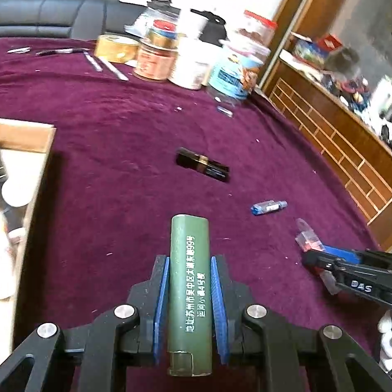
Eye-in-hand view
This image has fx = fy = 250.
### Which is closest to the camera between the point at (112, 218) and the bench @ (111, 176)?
the point at (112, 218)

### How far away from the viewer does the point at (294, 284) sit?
Close to 0.263 meters.

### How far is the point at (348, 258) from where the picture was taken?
It's about 0.257 meters away.

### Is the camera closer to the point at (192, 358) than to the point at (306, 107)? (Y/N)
Y

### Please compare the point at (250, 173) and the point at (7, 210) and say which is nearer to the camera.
Going with the point at (7, 210).

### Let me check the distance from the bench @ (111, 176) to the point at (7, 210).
About 0.125 meters, straight-line.

